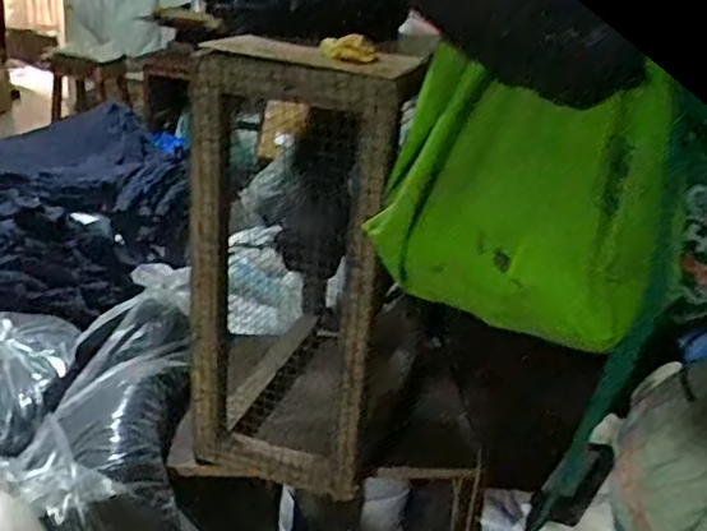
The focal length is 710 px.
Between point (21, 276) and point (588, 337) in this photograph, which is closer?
point (588, 337)

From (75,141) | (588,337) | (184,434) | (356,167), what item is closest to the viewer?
(588,337)

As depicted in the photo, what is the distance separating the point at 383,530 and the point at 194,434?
2.326ft

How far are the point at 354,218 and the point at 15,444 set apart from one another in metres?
0.603

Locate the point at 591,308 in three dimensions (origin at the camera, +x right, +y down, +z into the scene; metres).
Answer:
(0.195, 0.035, 0.584)

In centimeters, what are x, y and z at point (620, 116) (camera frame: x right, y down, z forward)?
(20.2, -11.2, 53.8)

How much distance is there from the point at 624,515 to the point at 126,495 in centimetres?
59.0

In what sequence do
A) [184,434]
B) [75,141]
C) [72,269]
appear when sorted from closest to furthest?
[184,434] → [72,269] → [75,141]

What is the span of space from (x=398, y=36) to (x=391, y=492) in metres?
1.012

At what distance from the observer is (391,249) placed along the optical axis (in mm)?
695

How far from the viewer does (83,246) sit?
1529 millimetres

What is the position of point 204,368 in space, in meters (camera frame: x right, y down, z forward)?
(-0.196, 0.136, 0.943)

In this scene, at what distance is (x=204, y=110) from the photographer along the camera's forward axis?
81.3cm

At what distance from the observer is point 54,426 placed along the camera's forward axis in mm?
1005

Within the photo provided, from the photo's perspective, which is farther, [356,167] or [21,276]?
[21,276]

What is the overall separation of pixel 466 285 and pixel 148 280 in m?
0.815

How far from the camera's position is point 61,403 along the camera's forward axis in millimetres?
1080

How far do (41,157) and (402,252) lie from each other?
1865 millimetres

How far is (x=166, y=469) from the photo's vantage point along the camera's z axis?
98.5 cm

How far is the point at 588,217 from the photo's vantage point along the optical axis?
22.54 inches

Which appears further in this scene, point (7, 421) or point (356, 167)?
point (7, 421)

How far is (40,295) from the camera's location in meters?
1.320

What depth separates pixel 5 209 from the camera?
147.3 centimetres
